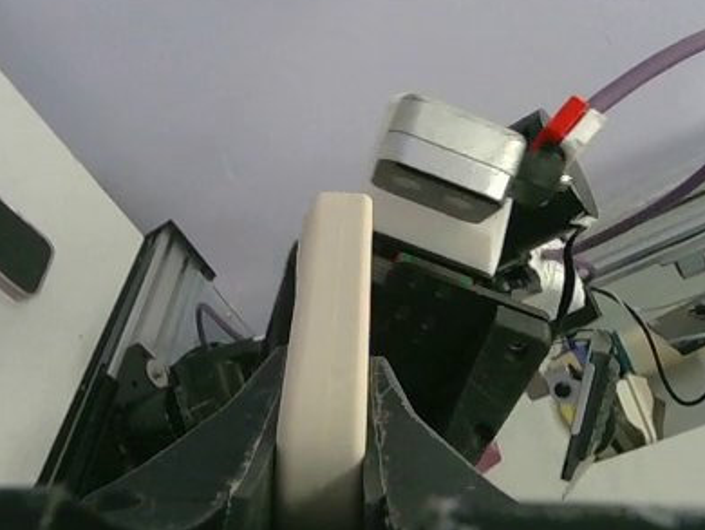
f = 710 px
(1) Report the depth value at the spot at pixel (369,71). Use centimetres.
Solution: 78 cm
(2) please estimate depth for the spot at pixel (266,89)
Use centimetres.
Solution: 78 cm
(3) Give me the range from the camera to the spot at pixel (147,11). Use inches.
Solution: 28 in
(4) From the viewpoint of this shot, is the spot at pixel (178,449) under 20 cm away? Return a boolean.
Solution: true
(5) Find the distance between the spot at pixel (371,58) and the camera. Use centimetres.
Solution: 77 cm
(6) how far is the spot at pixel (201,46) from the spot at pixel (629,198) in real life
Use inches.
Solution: 22 in
